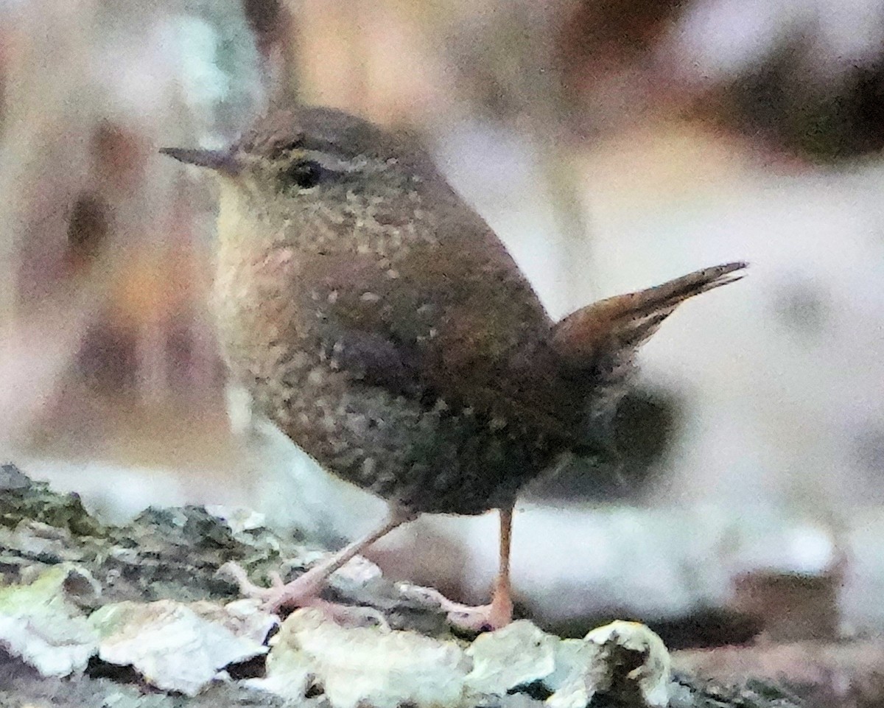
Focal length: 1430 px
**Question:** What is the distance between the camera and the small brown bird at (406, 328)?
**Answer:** Roughly 203 millimetres

